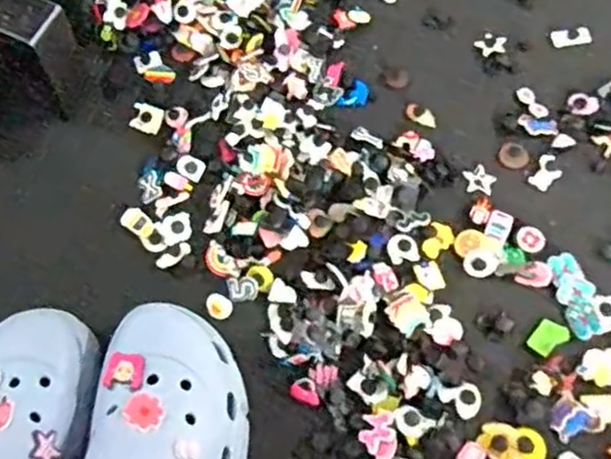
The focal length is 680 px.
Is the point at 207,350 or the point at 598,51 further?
the point at 598,51

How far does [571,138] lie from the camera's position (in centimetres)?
64.6

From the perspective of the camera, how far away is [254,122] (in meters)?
0.629

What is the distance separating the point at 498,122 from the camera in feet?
2.133

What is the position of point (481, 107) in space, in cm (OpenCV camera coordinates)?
(16.0, -11.5, 65.5)

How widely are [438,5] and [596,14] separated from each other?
5.88 inches

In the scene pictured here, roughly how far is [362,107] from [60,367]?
356 mm

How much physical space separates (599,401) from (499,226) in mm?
147

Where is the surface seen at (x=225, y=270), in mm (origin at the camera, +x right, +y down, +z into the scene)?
(-69, 34, 580)

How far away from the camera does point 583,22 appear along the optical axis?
69.6 centimetres

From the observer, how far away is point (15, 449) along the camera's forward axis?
43.6cm

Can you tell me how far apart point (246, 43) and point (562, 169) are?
309mm

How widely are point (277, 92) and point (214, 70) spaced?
6.7 centimetres

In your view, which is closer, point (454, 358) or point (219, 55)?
point (454, 358)

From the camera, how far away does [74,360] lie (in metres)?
0.486

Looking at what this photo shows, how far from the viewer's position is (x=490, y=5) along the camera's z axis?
70.1 centimetres

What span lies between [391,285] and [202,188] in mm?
183

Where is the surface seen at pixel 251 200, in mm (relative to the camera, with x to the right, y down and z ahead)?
(-48, -26, 594)

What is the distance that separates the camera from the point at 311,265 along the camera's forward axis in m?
0.586

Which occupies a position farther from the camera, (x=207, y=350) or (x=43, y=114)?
(x=43, y=114)

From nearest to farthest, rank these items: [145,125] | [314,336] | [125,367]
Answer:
[125,367] → [314,336] → [145,125]

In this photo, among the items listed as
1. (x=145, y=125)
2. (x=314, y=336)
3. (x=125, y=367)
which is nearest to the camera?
(x=125, y=367)

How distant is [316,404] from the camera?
54.8 centimetres
